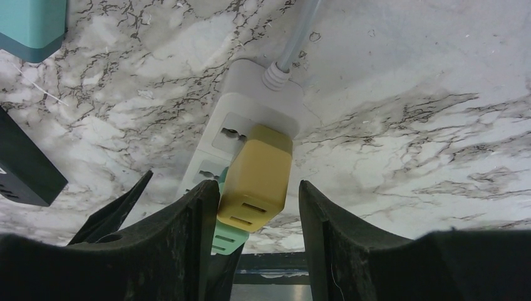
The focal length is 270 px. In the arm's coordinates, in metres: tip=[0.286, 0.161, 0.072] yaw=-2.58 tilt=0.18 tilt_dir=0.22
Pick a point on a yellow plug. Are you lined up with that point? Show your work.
Yellow plug: at (253, 197)
Where the gripper would land: (257, 186)
Error right in the picture ~ 0.002 m
Error up in the picture ~ 0.014 m, after correcting for the viewing angle (in raw pixels, the point is below the landing spot)
Picture right, in the arm's axes = (cos(yaw), sin(yaw)) = (cos(-2.58), sin(-2.58)) = (-0.846, -0.533)
Picture up, in the arm's axes = (-sin(yaw), cos(yaw)) = (0.533, -0.846)
Move = error right * picture right + error up * picture up = 0.002 * (-0.846, -0.533) + 0.014 * (0.533, -0.846) = (0.006, -0.013) m
Goal = tip + move = (0.286, 0.161) + (0.006, -0.013) = (0.292, 0.148) m
Distance to move = sqrt(0.006**2 + (-0.013)**2) = 0.014 m
Lined up (within 0.02 m)? 0.014 < 0.02, so yes
